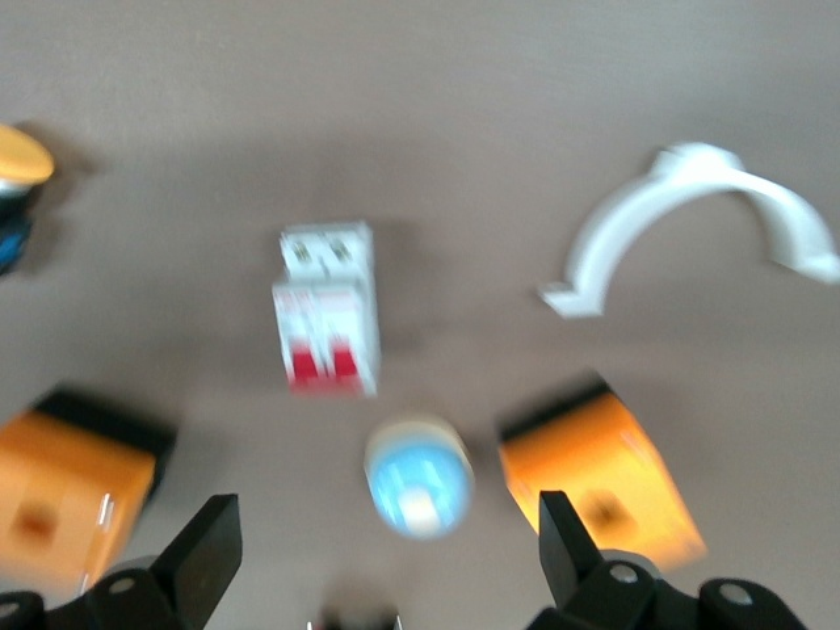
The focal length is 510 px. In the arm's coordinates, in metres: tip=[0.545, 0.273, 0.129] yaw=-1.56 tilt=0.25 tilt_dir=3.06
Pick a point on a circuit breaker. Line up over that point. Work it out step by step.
Circuit breaker: pixel (324, 301)
Where the gripper would land: (407, 334)
Offset right in the image ≈ -0.032 m
Offset up in the image ≈ 0.043 m
Image right, in the arm's axes = (cos(yaw), sin(yaw)) = (cos(-1.56), sin(-1.56)) = (0.011, -1.000)
Image up, in the arm's axes = (-sin(yaw), cos(yaw)) = (1.000, 0.011)
Move = offset right × image right + offset up × image up = -0.032 × (0.011, -1.000) + 0.043 × (1.000, 0.011) = (0.043, 0.032) m
Goal = tip + move = (0.545, 0.273) + (0.043, 0.032) = (0.588, 0.305) m
Distance to move = √(0.043² + 0.032²) = 0.054 m
Lined up before the move (within 0.02 m)? 0.054 ≥ 0.02, so no
